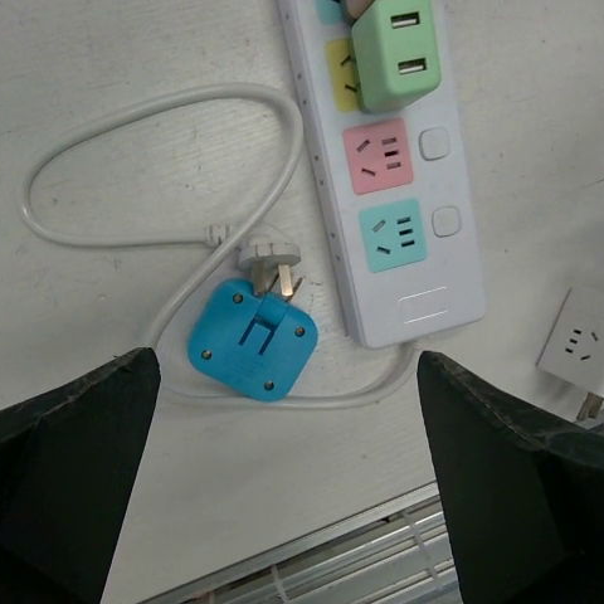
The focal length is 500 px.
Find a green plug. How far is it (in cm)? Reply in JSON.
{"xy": [395, 47], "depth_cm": 20.3}
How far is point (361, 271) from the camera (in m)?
0.27
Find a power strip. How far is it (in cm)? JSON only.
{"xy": [390, 170], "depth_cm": 25.8}
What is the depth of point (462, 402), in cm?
11.0
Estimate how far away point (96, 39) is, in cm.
24.9
